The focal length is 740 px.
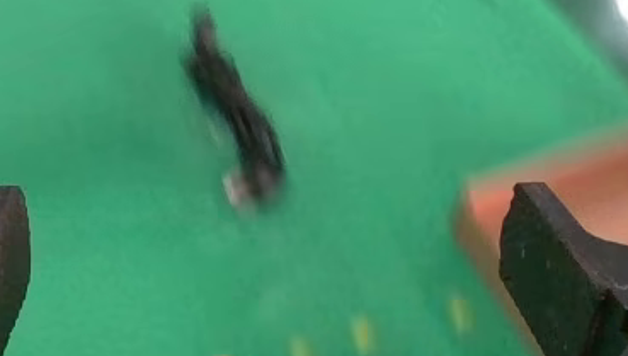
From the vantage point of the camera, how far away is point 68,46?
2.277 feet

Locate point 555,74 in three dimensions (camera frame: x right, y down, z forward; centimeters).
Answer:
(22.1, -9.6, 71.8)

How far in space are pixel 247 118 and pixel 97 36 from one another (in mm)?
201

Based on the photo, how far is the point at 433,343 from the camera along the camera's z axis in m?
0.520

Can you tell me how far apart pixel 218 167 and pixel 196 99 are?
0.084 metres

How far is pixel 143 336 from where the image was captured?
50.3cm

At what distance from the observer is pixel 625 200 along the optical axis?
608 millimetres

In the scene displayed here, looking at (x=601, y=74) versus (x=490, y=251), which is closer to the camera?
(x=490, y=251)

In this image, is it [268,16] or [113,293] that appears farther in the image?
[268,16]

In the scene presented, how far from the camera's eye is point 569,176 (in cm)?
57.9

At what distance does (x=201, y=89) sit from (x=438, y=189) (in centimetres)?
22.4

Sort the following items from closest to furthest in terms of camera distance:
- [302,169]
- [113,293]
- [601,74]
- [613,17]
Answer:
[113,293] → [302,169] → [601,74] → [613,17]

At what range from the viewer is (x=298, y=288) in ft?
1.770

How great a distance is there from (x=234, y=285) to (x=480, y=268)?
0.593 ft

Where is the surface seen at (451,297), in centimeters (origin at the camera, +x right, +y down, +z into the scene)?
(9.6, 8.5, 54.5)

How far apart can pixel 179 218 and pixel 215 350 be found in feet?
0.384

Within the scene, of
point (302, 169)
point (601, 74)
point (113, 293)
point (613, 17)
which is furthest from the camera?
point (613, 17)

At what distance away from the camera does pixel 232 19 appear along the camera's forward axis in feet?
2.424

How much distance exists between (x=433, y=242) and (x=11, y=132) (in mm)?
364

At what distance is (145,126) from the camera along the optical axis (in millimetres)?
634

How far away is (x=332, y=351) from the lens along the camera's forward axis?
1.670 feet

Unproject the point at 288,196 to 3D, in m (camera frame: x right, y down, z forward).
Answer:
(-0.022, 0.015, 0.595)
